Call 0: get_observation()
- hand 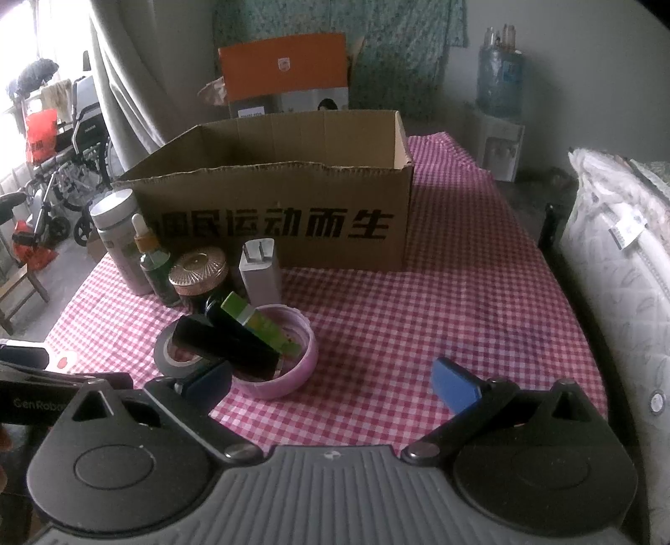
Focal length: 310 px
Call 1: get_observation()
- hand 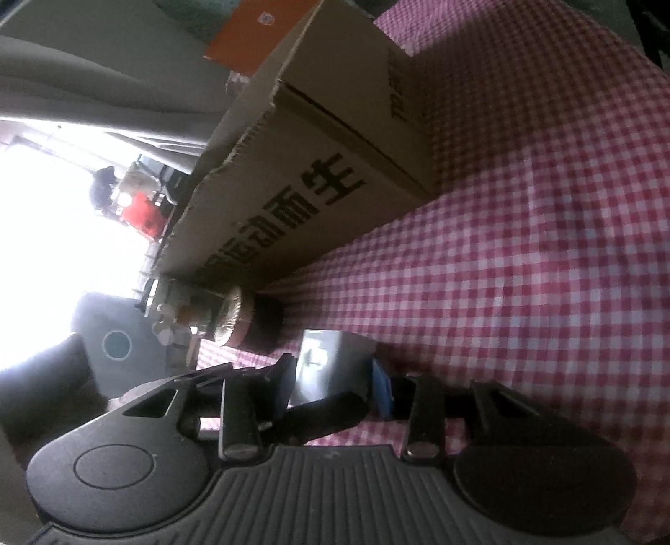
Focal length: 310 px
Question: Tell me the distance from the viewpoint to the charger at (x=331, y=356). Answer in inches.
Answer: approx. 5.1 inches

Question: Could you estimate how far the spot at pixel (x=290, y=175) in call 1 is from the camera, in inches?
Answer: approx. 6.2 inches

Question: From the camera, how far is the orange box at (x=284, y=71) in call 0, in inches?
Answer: approx. 33.2 inches

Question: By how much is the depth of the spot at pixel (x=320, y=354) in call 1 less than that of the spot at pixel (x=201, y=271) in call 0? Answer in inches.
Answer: 4.3 inches

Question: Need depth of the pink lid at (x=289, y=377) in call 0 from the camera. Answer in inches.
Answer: approx. 7.5 inches

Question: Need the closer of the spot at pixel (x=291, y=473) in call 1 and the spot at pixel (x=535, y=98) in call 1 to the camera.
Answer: the spot at pixel (x=291, y=473) in call 1

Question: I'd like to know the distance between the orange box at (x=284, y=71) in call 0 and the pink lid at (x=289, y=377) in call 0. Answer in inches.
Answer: approx. 39.8 inches

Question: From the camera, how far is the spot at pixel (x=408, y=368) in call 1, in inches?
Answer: approx. 5.8 inches

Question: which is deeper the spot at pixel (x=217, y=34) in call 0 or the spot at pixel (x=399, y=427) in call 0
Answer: the spot at pixel (x=217, y=34) in call 0

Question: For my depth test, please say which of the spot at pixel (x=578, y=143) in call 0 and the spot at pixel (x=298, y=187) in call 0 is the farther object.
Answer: the spot at pixel (x=578, y=143) in call 0

